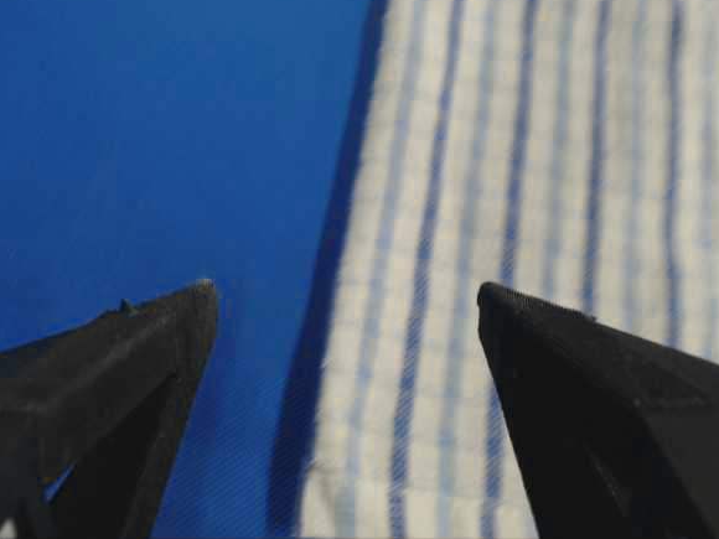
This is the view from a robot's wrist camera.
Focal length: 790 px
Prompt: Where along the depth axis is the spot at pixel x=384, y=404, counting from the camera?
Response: 231 mm

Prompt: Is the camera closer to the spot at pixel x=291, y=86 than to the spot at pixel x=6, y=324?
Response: no

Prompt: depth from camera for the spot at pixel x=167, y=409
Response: 139 mm

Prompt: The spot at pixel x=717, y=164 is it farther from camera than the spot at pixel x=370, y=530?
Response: yes

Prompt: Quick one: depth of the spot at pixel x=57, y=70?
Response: 243 mm

